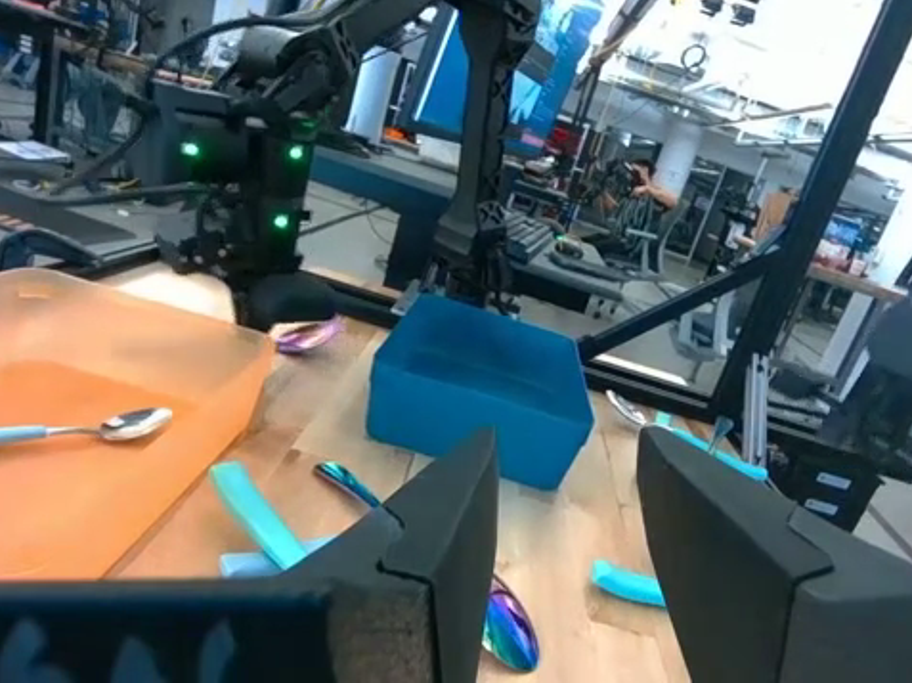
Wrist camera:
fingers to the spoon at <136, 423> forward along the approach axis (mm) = 267
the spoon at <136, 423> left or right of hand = left
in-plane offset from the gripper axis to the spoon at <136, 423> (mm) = left by 261, down by 133
